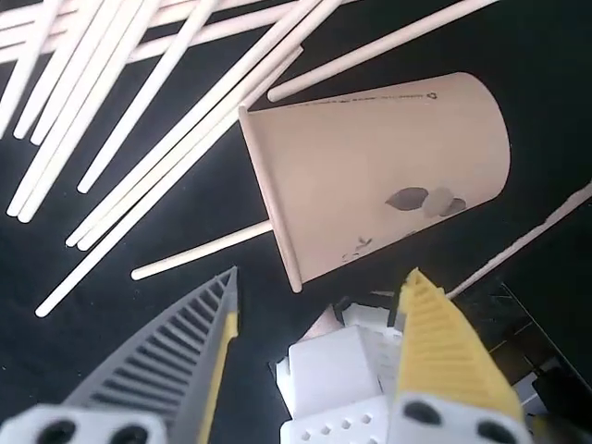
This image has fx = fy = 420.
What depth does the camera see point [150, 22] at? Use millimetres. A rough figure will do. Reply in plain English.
173 mm or so.
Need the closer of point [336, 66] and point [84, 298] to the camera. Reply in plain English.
Point [336, 66] is nearer.
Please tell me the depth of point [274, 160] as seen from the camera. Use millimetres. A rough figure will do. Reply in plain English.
It's roughly 128 mm from the lens.
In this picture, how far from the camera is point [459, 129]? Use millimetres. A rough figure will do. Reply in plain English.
The camera is 148 mm from point [459, 129].
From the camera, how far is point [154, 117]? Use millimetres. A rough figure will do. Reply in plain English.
It's roughly 193 mm from the lens.
